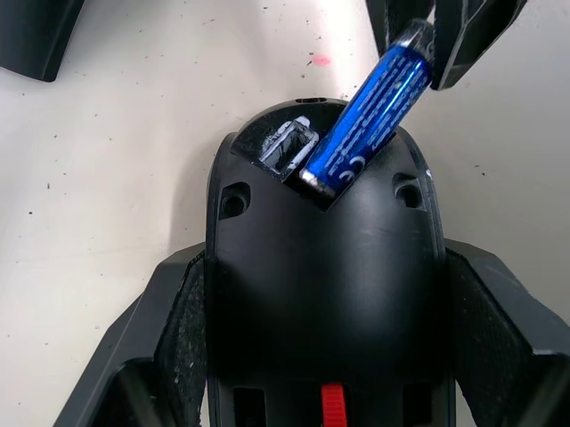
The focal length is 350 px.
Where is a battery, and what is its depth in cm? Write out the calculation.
Location: (401, 77)
Edges: (355, 95), (397, 125)
Size in pixels = sqrt((397 - 355)^2 + (125 - 95)^2) = 52 px
True size: about 1.3 cm
Depth = focal length * true size / size in pixels = 350 * 1.3 / 52 = 8.8 cm
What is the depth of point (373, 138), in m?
0.086
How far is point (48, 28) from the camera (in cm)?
12.2
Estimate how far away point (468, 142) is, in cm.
11.4
